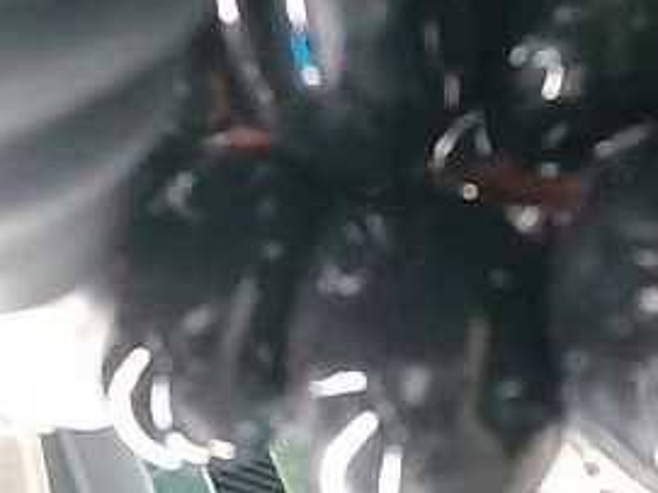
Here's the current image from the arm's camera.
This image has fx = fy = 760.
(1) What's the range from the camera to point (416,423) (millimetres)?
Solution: 68 millimetres
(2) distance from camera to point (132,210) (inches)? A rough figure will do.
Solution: 3 inches
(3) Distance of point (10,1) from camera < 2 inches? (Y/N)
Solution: N
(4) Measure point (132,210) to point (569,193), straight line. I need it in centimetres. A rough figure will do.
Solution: 4 centimetres
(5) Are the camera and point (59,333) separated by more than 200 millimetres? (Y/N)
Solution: N
